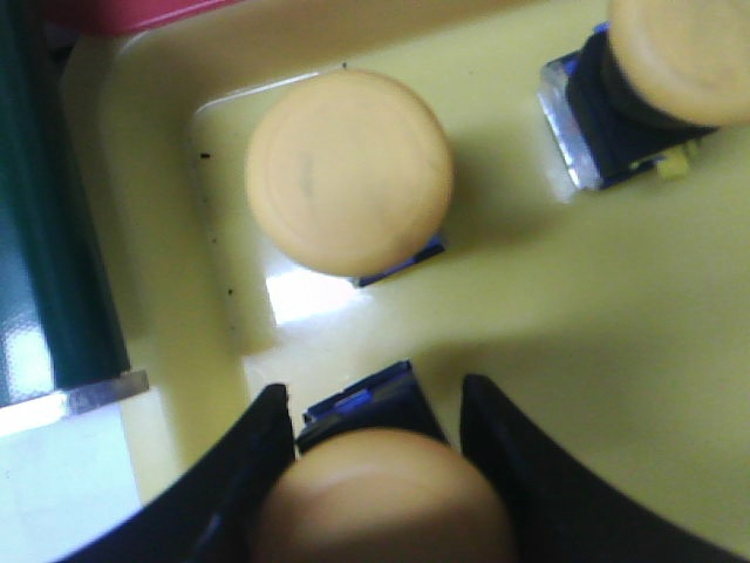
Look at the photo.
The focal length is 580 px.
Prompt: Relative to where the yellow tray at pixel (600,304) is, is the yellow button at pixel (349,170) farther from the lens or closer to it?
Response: Closer.

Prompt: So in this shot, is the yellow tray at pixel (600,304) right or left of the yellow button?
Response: Right.

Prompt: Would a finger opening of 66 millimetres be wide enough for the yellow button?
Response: Yes.

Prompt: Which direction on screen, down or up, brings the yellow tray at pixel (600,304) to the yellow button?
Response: Up.

